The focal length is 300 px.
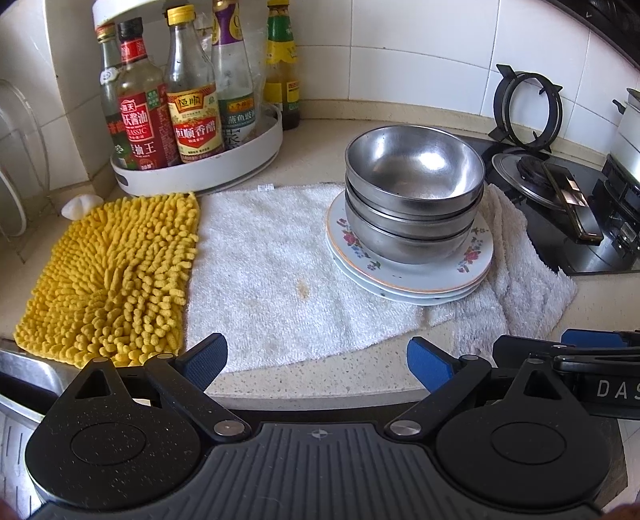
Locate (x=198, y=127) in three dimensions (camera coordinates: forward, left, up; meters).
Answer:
(0.343, 0.159, 0.190)

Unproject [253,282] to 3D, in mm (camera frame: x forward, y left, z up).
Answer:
(289, 63, -12)

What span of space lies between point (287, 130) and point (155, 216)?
33.4cm

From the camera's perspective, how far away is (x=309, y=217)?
0.356 m

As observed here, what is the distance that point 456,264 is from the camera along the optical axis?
26.5 cm

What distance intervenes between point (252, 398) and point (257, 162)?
344mm

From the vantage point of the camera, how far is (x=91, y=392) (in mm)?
69

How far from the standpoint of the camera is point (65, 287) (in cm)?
26.9

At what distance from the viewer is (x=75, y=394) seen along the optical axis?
61 millimetres

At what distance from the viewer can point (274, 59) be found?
1.471 ft

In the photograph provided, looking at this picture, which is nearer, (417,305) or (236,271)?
(417,305)

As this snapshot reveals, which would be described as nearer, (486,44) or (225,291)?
(225,291)

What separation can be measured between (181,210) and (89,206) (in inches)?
7.22

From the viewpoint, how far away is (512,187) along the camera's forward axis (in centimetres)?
42.1

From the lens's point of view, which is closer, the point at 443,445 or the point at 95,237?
the point at 443,445

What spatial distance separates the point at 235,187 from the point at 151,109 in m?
0.168

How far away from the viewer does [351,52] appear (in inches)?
19.64

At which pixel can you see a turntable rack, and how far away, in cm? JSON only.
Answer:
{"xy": [224, 168], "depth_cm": 39.3}
